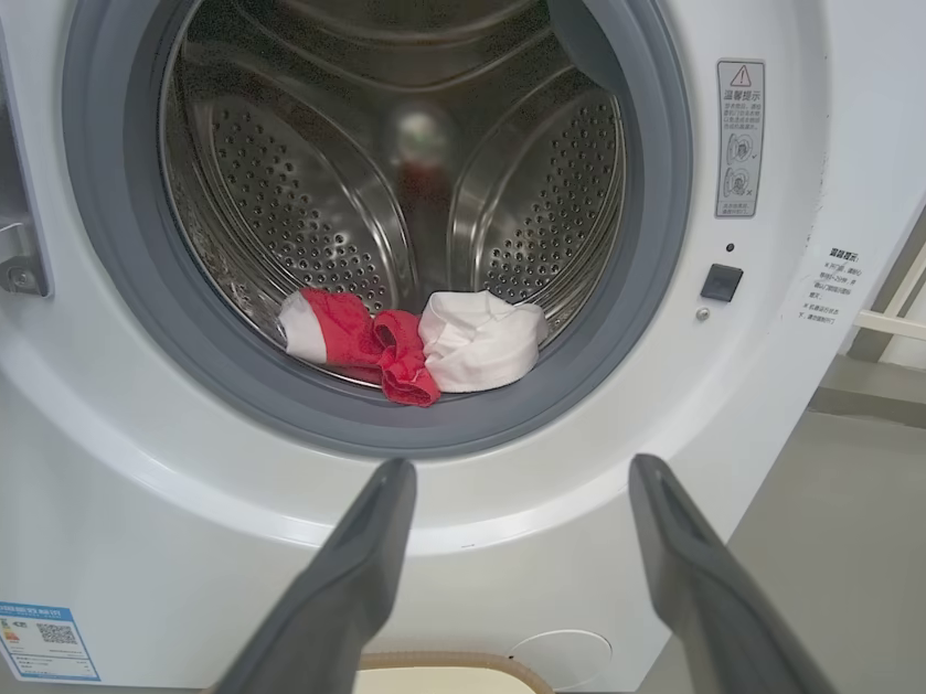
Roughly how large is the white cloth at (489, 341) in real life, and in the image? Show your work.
Actual span ~ 9.0 cm
Opposite edges: (424, 343), (542, 340)
Span in pixels = sqrt((542 - 424)**2 + (343 - 340)**2) = 118 px
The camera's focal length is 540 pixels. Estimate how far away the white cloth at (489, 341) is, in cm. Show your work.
Depth = focal length * actual span / span in pixels = 540 * 9.0 / 118 = 41.2 cm
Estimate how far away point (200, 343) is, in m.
0.315
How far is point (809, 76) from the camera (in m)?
0.265
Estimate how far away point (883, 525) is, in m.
0.916
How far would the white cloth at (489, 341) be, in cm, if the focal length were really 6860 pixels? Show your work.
Depth = focal length * actual span / span in pixels = 6860 * 9.0 / 118 = 523.2 cm
